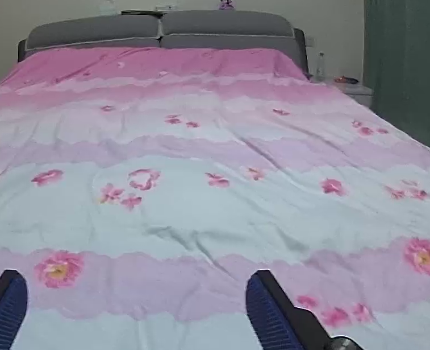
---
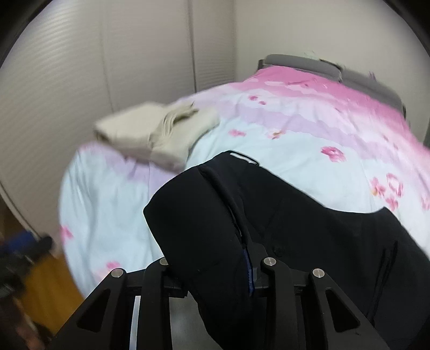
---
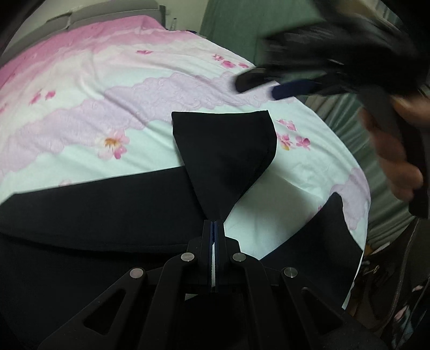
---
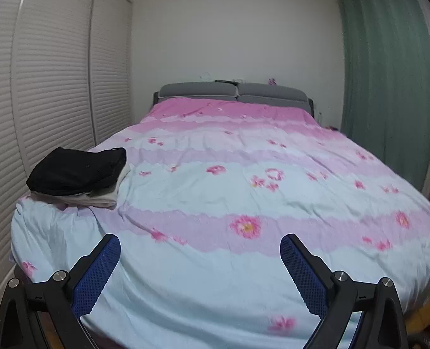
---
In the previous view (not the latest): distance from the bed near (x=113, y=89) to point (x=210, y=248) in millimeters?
342

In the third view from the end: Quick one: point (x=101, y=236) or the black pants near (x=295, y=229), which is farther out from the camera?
point (x=101, y=236)

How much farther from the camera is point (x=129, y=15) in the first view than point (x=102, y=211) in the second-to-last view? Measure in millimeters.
1926

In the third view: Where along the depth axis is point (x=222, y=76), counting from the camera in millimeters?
364

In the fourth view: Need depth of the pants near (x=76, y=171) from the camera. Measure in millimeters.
476

